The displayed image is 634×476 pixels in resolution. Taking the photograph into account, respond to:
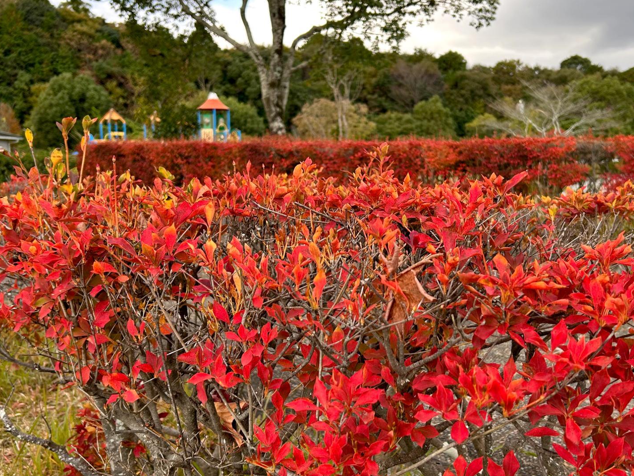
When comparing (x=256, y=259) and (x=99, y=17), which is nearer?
(x=256, y=259)

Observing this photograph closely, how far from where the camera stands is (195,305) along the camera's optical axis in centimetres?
158

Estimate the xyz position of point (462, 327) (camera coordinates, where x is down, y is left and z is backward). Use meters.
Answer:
(0.20, -0.33, -1.27)

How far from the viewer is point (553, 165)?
9196 mm

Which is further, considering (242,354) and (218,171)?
(218,171)

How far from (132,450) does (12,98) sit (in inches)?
2056

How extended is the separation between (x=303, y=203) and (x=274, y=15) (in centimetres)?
1675

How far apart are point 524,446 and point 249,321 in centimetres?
168

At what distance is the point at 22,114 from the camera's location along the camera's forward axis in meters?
48.0

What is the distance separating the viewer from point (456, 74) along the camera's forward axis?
161ft

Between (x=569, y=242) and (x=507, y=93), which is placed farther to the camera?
(x=507, y=93)

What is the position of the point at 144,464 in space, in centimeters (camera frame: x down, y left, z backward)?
(85, 64, -217)

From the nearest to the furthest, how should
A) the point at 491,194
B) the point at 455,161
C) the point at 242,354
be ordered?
the point at 242,354, the point at 491,194, the point at 455,161

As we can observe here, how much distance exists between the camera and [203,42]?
770 inches

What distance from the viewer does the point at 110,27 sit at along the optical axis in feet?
178

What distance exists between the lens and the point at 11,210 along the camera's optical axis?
1784mm

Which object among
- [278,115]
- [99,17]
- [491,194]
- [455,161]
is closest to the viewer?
[491,194]

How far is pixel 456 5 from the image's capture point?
17457mm

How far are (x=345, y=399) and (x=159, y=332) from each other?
571 mm

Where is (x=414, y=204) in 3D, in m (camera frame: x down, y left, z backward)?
(-0.11, -0.32, -1.83)

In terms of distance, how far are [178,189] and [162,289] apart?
61cm

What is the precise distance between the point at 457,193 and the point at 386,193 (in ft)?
0.81

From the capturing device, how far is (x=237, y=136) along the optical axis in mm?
18334
